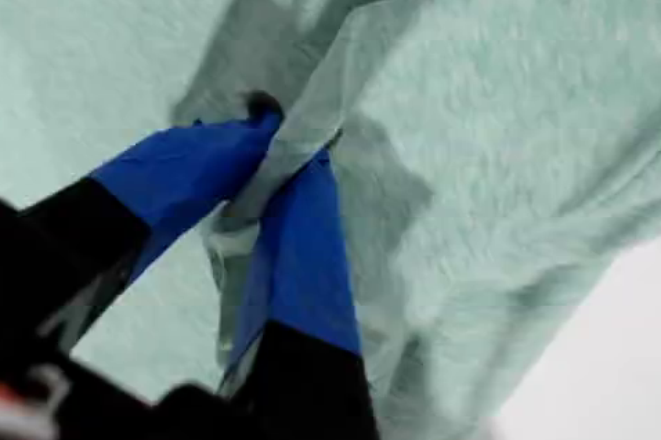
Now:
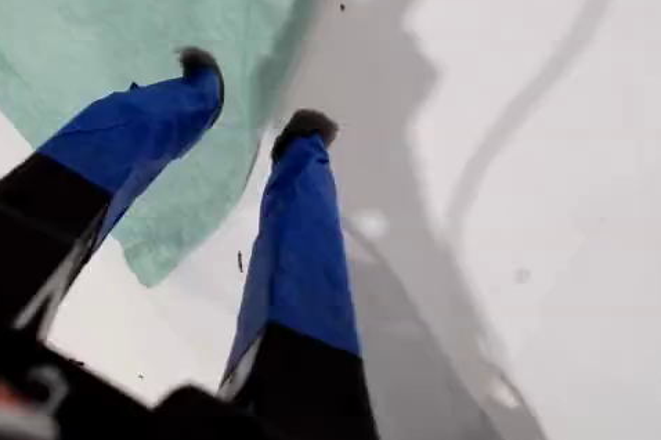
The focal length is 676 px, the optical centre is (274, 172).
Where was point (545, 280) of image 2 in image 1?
out of view
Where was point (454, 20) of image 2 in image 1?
[539, 433]
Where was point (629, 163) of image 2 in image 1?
out of view
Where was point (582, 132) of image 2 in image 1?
out of view
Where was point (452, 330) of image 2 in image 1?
out of view
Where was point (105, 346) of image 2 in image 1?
out of view
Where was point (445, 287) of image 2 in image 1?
out of view
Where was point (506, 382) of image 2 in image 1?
out of view
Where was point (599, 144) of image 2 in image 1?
out of view
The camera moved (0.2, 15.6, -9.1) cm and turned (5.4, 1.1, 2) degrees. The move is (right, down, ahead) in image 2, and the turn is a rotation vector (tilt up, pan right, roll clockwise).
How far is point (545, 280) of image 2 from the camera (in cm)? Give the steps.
Match in image 1: out of view, so can't triangulate
Estimated depth ≈ 29.6 cm
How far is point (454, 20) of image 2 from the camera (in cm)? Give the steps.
Match in image 1: (539, 433)
Lens distortion: small
Without the rotation = (539, 433) rotated by (-5.4, -1.1, -2) degrees = (545, 497)
Parallax in y = 497 - 20 = 477 px
Pixels from centre = 497 - 172 = 325 px
Depth = (focal length * move down - pixels from centre * move ahead) / parallax = (676 * 15.6 - 325 * (-9.1)) / 477 = (10545.6 - (-2957.5)) / 477 = 13503.1 / 477 = 28.3 cm
